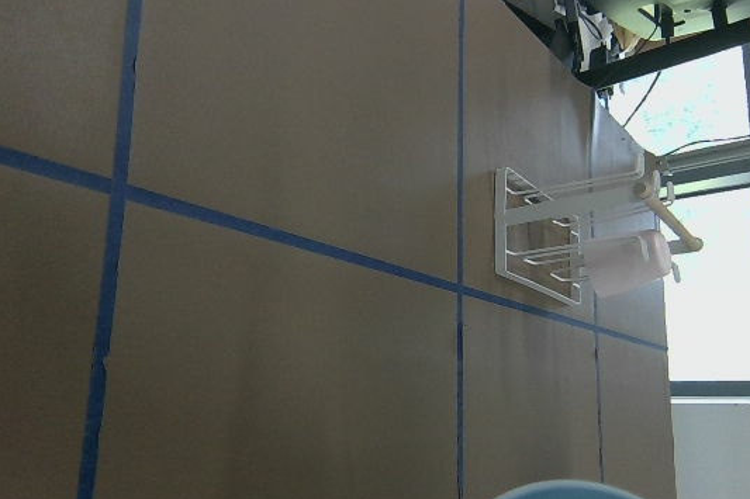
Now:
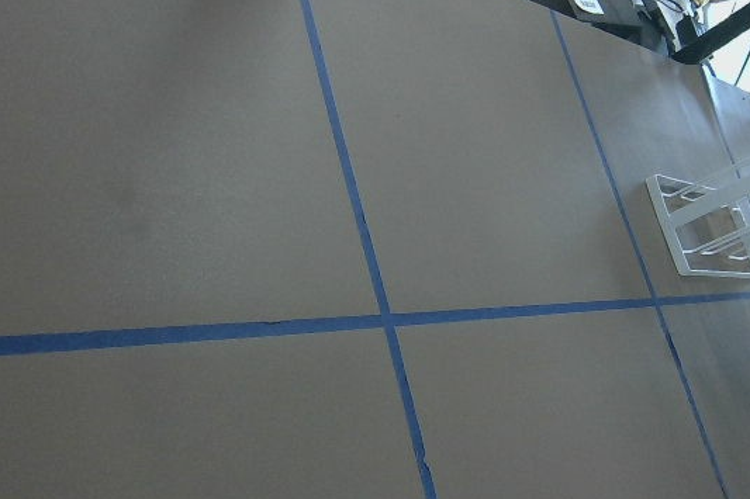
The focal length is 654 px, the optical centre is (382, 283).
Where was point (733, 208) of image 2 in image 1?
[573, 232]
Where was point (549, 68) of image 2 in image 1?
[436, 16]
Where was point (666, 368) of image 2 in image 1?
[444, 357]
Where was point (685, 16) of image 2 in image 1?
[602, 45]
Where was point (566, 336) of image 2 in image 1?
[345, 287]
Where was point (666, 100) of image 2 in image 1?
[548, 105]
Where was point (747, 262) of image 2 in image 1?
[568, 286]
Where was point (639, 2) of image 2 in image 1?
[562, 10]
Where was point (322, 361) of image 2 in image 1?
[1, 203]
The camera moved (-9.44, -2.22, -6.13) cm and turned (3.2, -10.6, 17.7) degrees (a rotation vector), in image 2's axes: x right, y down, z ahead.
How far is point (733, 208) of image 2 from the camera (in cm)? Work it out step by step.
Same point in image 1: (573, 232)
Lens distortion: small
Without the rotation = (573, 232) rotated by (-3.2, 10.6, -17.7) degrees = (689, 187)
Disparity in x = 689 - 733 = -44 px
Pixels from centre = 689 - 382 = 307 px
Depth = (focal length * move right - pixels from centre * move ahead) / disparity = (654 * (-9.44) - 307 * (-6.13)) / (-44) = (-6173.76 - (-1881.91)) / (-44) = -4291.85 / (-44) = 97.5 cm
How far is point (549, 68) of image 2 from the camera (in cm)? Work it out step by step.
Same point in image 1: (436, 16)
Lens distortion: small
Without the rotation = (436, 16) rotated by (-3.2, 10.6, -17.7) degrees = (477, 30)
Disparity in x = 477 - 549 = -72 px
Pixels from centre = 477 - 382 = 95 px
Depth = (focal length * move right - pixels from centre * move ahead) / disparity = (654 * (-9.44) - 95 * (-6.13)) / (-72) = (-6173.76 - (-582.35)) / (-72) = -5591.41 / (-72) = 77.7 cm
